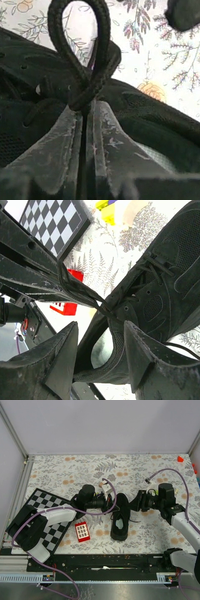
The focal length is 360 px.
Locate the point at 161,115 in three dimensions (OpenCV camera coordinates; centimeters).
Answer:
(3.5, 0.8, 20.6)

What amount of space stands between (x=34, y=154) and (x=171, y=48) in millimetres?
270

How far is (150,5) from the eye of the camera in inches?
13.56

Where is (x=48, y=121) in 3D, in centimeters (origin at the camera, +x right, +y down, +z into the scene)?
(-2.5, 1.0, 17.4)

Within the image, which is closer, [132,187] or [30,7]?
[132,187]

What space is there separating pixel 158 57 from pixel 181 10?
0.691 ft

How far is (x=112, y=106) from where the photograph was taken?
183 millimetres

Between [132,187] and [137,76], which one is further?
[137,76]

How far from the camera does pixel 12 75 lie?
0.620ft

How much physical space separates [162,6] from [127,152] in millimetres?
285

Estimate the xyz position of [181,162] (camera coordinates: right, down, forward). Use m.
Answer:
(0.051, 0.038, 0.229)

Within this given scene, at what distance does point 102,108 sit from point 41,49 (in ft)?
0.33

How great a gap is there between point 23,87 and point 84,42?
0.13 metres

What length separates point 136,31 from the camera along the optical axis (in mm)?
329

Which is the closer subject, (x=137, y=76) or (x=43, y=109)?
(x=43, y=109)

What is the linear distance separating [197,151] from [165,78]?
0.388 feet

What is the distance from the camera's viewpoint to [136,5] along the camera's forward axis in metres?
0.34

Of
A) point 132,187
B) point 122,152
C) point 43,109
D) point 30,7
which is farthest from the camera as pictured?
point 30,7

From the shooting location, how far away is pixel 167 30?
342 millimetres

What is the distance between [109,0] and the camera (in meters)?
0.33

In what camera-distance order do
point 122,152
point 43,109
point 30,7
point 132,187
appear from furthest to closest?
point 30,7 → point 43,109 → point 122,152 → point 132,187

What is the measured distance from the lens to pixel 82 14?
0.31m

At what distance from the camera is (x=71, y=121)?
113 mm
